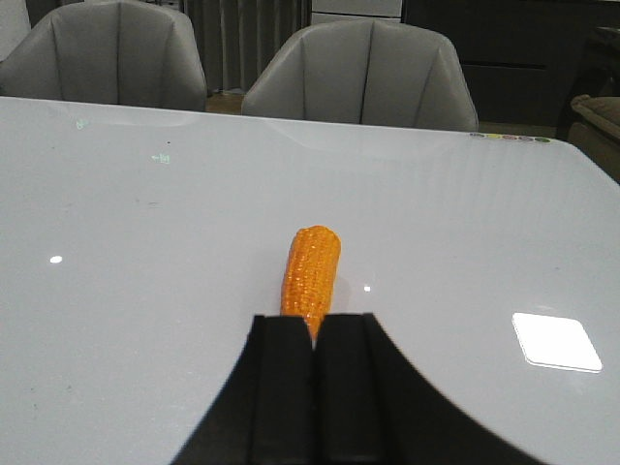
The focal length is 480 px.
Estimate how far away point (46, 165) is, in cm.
64.1
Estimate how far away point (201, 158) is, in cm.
68.9
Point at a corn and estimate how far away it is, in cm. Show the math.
Position in the image: (310, 270)
Opposite edges: (283, 276), (333, 286)
Span in pixels = √((333 − 283)² + (286 − 276)²) = 51 px
True span ≈ 4.1 cm
Depth = focal length × true span ÷ span in pixels = 480 × 4.1 ÷ 51 = 38.6 cm
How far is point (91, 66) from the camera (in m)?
1.175
